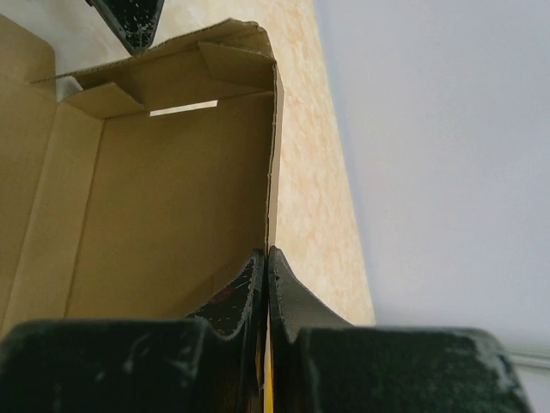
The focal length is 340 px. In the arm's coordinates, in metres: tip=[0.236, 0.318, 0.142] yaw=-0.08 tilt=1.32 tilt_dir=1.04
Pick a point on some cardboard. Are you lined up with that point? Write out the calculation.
Cardboard: at (134, 211)
Going straight down, the gripper lands at: (159, 257)
Error right in the picture ≈ -0.001 m
Error up in the picture ≈ 0.027 m
Picture right, in the arm's axes = (cos(yaw), sin(yaw)) = (cos(-0.08), sin(-0.08)) = (0.997, -0.080)
Picture up, in the arm's axes = (-sin(yaw), cos(yaw)) = (0.080, 0.997)
Move = error right × picture right + error up × picture up = -0.001 × (0.997, -0.080) + 0.027 × (0.080, 0.997) = (0.001, 0.027) m
Target = tip + move = (0.236, 0.318) + (0.001, 0.027) = (0.237, 0.345) m
Distance to move = √(0.001² + 0.027²) = 0.027 m
Lined up (within 0.02 m)? 0.027 ≥ 0.02, so no
